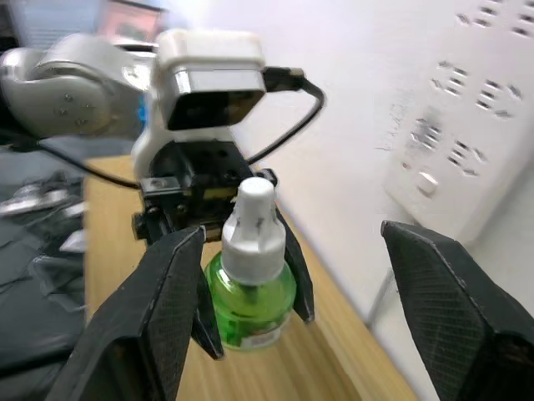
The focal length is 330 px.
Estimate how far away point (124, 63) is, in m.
0.22
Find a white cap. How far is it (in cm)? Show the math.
Location: (253, 230)
Edge pixels: (223, 231), (284, 231)
Size in the image = 284 - 223 = 61 px
Physical size ~ 2.6 cm
Distance from the camera = focal length * physical size / size in the image = 330 * 2.6 / 61 = 14.1 cm
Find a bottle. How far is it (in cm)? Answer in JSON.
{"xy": [253, 287], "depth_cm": 14.1}
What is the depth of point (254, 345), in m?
0.15
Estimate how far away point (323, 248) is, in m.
0.48
